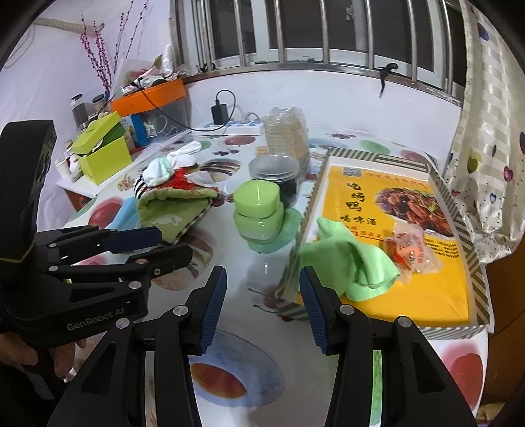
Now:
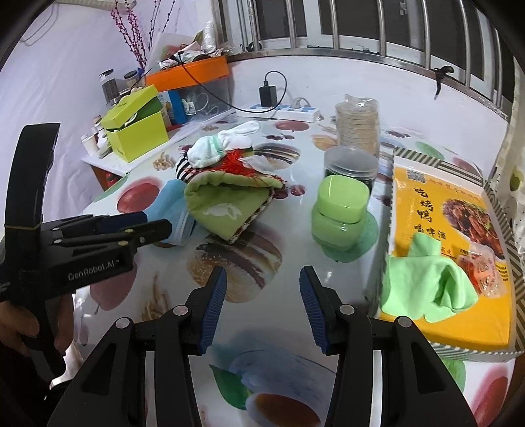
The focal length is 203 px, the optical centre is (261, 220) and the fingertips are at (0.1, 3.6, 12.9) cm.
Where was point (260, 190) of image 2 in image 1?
[200, 200]
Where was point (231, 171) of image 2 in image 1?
[177, 187]
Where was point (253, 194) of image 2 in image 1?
[194, 205]
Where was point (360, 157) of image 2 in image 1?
[281, 162]
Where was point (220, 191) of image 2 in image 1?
[167, 204]
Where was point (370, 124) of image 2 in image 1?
[292, 131]
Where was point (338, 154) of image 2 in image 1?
[262, 162]
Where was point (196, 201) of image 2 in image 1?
[146, 213]
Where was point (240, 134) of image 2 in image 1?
[184, 154]
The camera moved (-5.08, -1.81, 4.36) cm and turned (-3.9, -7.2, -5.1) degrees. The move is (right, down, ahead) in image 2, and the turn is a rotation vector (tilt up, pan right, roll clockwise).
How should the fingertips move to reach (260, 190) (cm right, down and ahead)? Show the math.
Match in image 1: (200, 200)
Lens distortion: too large to triangulate
Depth ~ 26.3 cm
Right of the camera = (x - centre x) * depth / focal length = (260 - 261) * 26.3 / 203 = -0.1 cm
Down from the camera = (y - centre y) * depth / focal length = (190 - 220) * 26.3 / 203 = -3.9 cm
Offset = (right, down, depth) - fingertips = (-0.1, -3.9, 26.3) - (0.1, 3.6, 12.9) = (-0.2, -7.5, 13.4) cm
If I closed now, would that point be between the fingertips? no
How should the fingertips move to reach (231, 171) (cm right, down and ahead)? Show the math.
Match in image 1: (177, 187)
Lens distortion: too large to triangulate
Depth ~ 28.0 cm
Right of the camera ~ -4.2 cm
Down from the camera ~ -7.0 cm
Offset = (right, down, depth) - fingertips = (-4.2, -7.0, 28.0) - (0.1, 3.6, 12.9) = (-4.3, -10.6, 15.1) cm
If I closed now, would that point be between the fingertips? no
